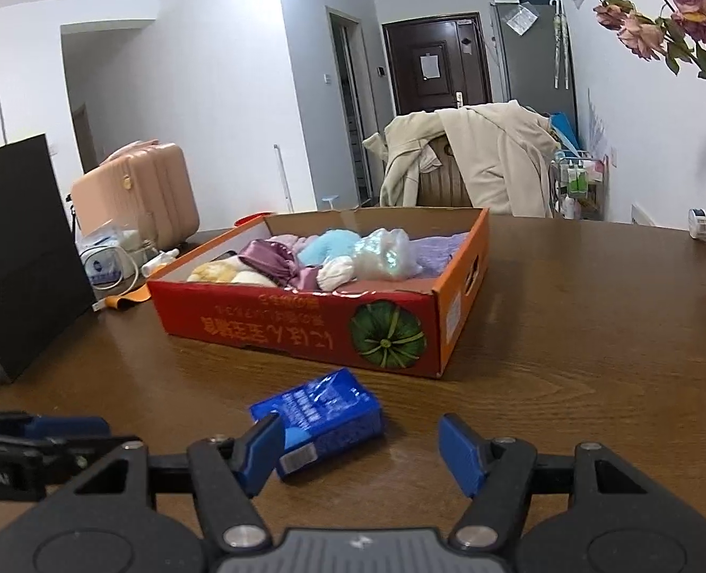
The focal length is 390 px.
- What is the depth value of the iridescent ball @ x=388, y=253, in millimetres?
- It's about 372 millimetres away.
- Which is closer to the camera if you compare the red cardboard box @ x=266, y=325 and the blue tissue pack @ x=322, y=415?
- It looks like the blue tissue pack is nearer.
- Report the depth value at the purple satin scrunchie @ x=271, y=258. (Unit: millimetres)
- Approximately 427 millimetres.
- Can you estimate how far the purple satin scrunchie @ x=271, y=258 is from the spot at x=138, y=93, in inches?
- Approximately 154.0 inches.
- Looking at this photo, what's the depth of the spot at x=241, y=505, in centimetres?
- The depth is 6.2 centimetres.
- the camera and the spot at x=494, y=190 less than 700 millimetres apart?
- No
